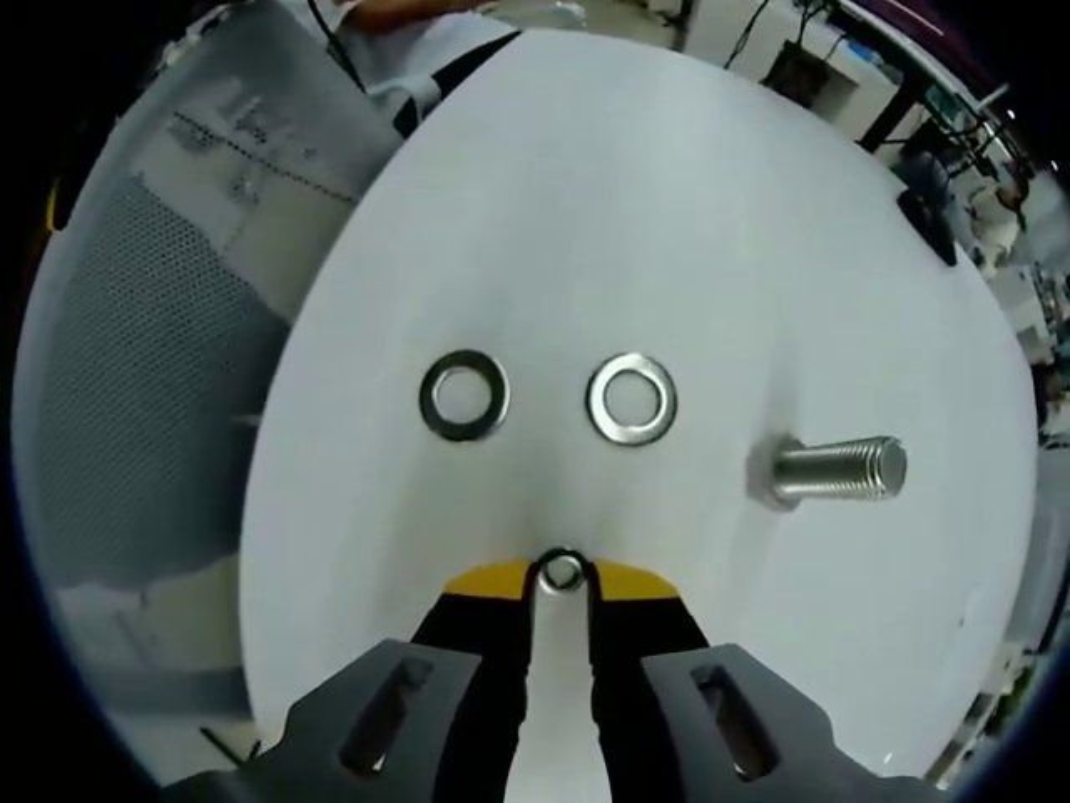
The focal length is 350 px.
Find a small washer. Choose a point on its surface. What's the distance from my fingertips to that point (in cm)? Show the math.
Where the fingertips would meet: at (560, 566), depth ≈ 12.5 cm
Small washer: at (626, 363), depth ≈ 13.6 cm
Forward = object depth - fingertip depth = 13.6 - 12.5 = 1.1 cm
Right of the fingertips ≈ 2.6 cm
Down from the fingertips ≈ -7.8 cm
Distance = sqrt(forward^2 + right^2 + down^2) = sqrt(1.1^2 + 2.6^2 + (-7.8)^2) = 8.3 cm
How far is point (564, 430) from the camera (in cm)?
13.2
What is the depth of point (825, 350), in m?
0.140
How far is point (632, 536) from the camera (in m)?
0.125
